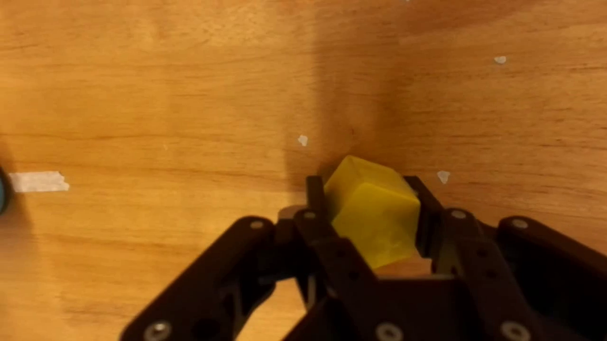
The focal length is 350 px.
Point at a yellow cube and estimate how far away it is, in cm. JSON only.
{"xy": [372, 199], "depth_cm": 13.9}
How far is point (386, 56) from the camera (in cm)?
16.3
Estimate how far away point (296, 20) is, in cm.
16.5
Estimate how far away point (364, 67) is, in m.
0.167
